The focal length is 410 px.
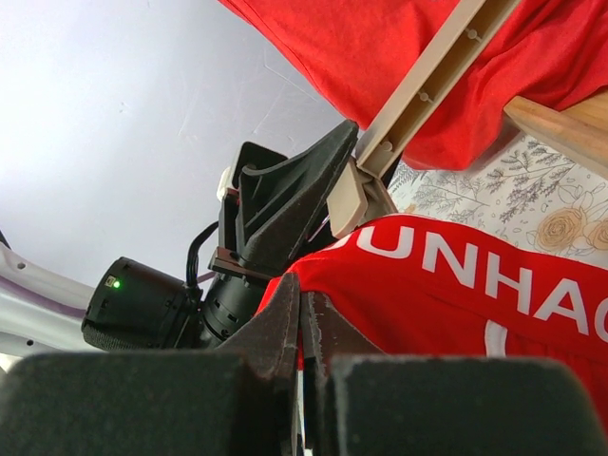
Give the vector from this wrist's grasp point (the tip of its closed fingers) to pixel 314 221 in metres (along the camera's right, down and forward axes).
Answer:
(0.006, -0.022, 0.056)

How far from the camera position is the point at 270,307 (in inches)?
4.21

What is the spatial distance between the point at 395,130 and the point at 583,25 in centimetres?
30.3

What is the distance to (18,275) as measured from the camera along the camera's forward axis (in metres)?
0.322

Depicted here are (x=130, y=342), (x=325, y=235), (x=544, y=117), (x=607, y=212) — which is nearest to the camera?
(x=325, y=235)

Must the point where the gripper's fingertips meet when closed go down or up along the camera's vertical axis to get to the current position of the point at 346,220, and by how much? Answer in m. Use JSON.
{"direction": "up", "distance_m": 0.022}

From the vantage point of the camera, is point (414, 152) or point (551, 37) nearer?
point (551, 37)

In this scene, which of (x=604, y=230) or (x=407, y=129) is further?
(x=604, y=230)

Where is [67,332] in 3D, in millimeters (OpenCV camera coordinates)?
(-183, 81, 315)

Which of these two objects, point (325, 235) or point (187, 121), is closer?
point (325, 235)

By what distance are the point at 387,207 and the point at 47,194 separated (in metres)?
0.693

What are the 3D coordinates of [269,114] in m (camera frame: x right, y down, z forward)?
(-0.056, -0.183, 0.667)

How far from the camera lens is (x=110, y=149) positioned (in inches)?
26.42

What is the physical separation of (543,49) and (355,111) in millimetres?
183

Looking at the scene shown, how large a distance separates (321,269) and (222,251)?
84 millimetres

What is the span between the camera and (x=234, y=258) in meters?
0.212

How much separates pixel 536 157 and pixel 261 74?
1.390ft

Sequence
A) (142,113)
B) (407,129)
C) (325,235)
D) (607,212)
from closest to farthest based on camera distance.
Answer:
(407,129) → (325,235) → (607,212) → (142,113)

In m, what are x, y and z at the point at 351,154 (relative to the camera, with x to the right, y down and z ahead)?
(0.022, -0.034, 0.189)

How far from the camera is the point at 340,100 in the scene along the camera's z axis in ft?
1.468

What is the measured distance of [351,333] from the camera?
0.089 m

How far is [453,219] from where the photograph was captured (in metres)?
0.440

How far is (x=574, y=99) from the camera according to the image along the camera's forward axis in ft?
1.188

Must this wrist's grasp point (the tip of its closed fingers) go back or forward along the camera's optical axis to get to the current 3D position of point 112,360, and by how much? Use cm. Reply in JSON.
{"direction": "back", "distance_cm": 11.6}

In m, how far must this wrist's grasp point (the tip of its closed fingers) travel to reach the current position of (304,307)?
0.041

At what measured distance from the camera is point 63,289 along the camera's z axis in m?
0.329

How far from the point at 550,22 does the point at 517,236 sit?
216 mm
